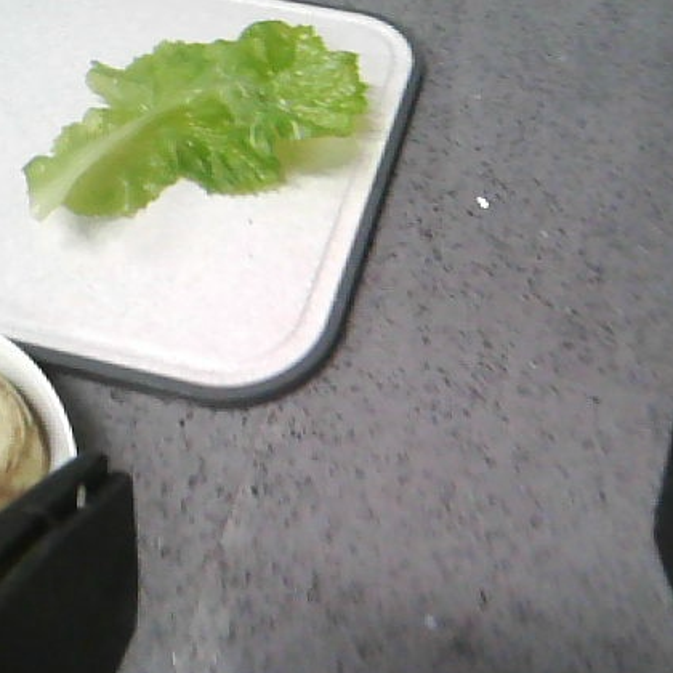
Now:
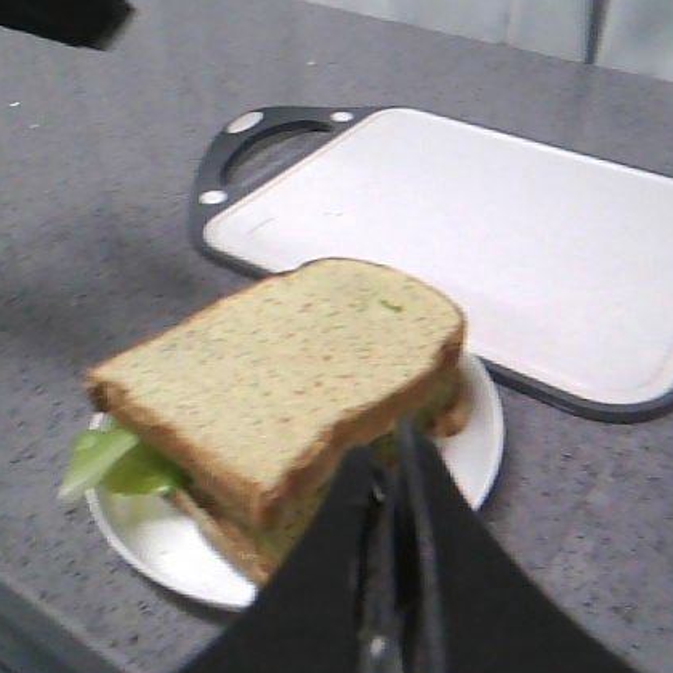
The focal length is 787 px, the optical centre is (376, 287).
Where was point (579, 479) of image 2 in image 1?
[210, 513]
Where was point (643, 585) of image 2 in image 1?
[295, 660]
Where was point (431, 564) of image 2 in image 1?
on the gripper
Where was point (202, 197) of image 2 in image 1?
out of view
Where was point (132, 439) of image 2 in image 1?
out of view
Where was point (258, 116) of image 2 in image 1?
out of view
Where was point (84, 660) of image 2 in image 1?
out of view
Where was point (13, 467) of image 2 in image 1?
out of view
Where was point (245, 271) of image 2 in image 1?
out of view
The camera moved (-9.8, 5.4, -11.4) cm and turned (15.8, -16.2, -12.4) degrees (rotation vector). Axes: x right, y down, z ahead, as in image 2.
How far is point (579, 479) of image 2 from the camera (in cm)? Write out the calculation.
Same point in image 1: (210, 513)
Lens distortion: small
Without the rotation = (210, 513) rotated by (-15.8, 16.2, 12.4) degrees = (355, 741)
Disparity in y = 741 - 479 = 262 px
Pixels from centre = 741 - 287 = 454 px
Depth = (focal length * move down - pixels from centre * move ahead) / disparity = (787 * 5.4 - 454 * (-11.4)) / 262 = (4249.8 - (-5175.6)) / 262 = 9425.4 / 262 = 36.0 cm
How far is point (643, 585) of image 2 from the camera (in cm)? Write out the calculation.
Same point in image 1: (295, 660)
Lens distortion: small
Without the rotation = (295, 660) rotated by (-15.8, 16.2, 12.4) degrees = (404, 964)
Disparity in y = 964 - 585 = 379 px
Pixels from centre = 964 - 287 = 677 px
Depth = (focal length * move down - pixels from centre * move ahead) / disparity = (787 * 5.4 - 677 * (-11.4)) / 379 = (4249.8 - (-7717.8)) / 379 = 11967.6 / 379 = 31.6 cm
